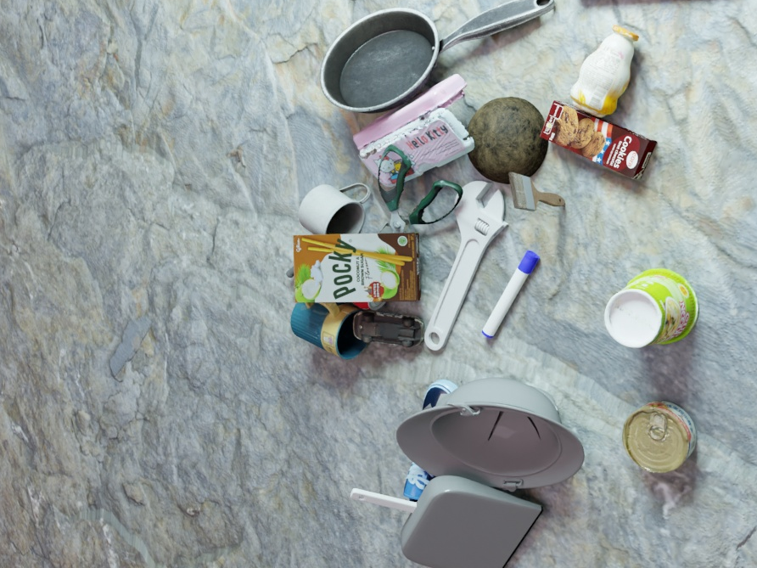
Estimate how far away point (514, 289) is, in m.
1.097
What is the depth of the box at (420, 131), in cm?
112.1
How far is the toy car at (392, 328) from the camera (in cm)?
120.8
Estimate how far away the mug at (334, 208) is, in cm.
123.0
